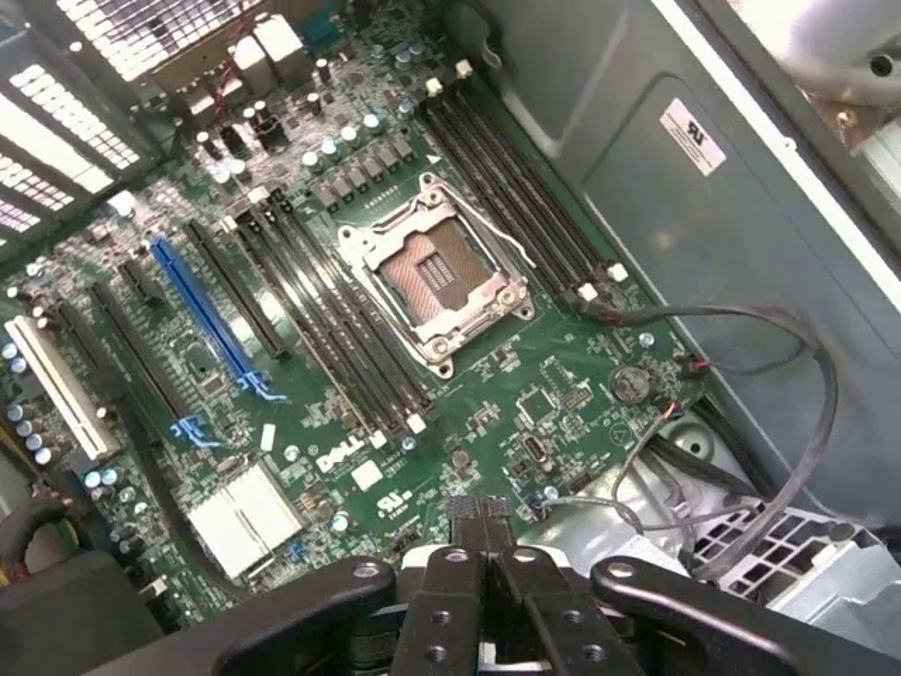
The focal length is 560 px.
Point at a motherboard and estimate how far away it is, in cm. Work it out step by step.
Location: (314, 327)
Opposite edges: (109, 522), (556, 177)
Apparent size = √((556 - 109)² + (522 - 177)²) = 565 px
True size ≈ 31.2 cm
Distance = focal length × true size / apparent size = 560 × 31.2 / 565 = 30.9 cm
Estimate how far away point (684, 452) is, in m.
0.318
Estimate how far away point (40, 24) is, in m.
0.220
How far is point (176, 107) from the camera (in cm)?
30.6
